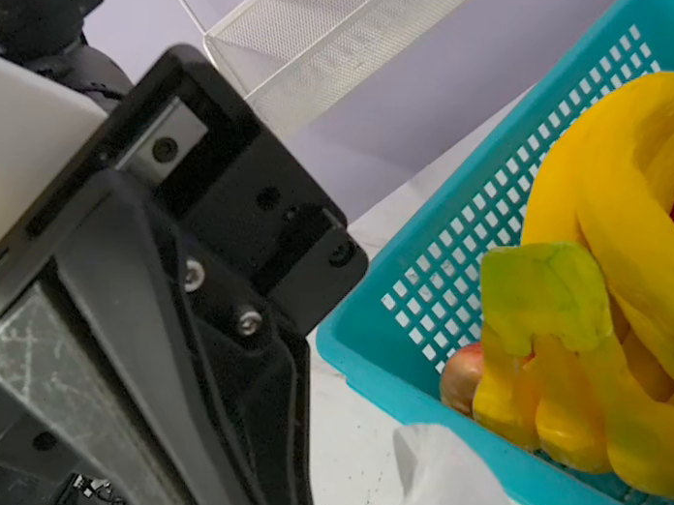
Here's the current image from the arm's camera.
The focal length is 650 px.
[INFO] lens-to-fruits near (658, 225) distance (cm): 29.0
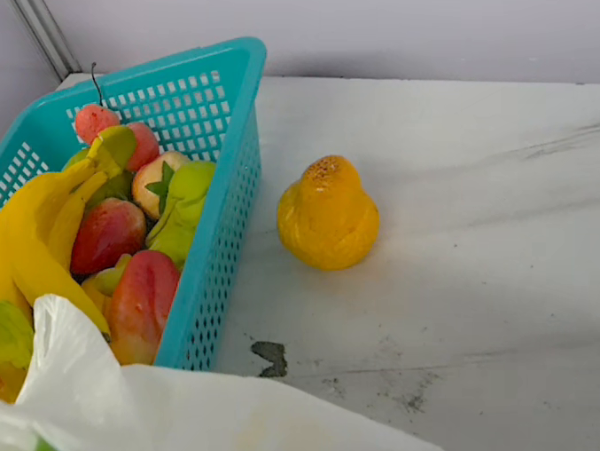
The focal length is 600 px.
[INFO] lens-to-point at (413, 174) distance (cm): 49.5
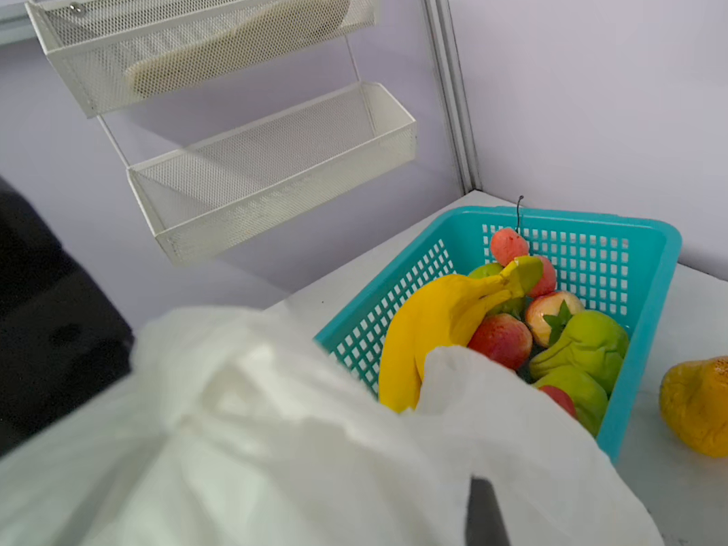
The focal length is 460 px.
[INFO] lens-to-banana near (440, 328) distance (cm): 36.9
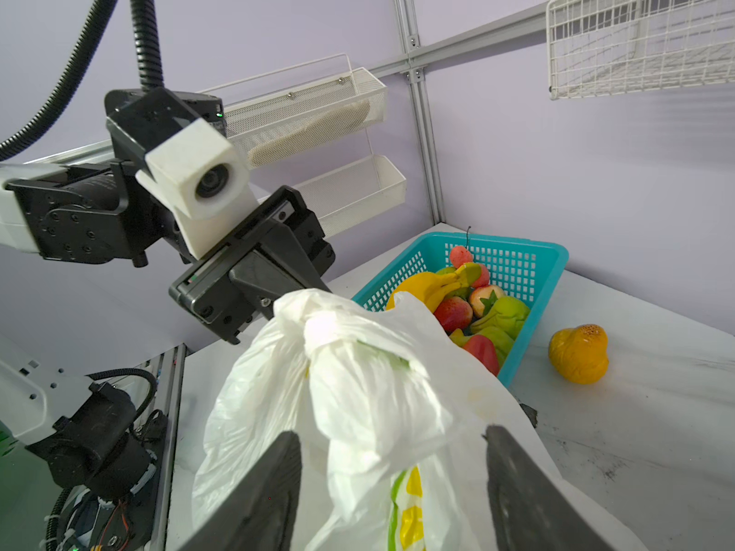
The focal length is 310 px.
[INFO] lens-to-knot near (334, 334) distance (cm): 10.1
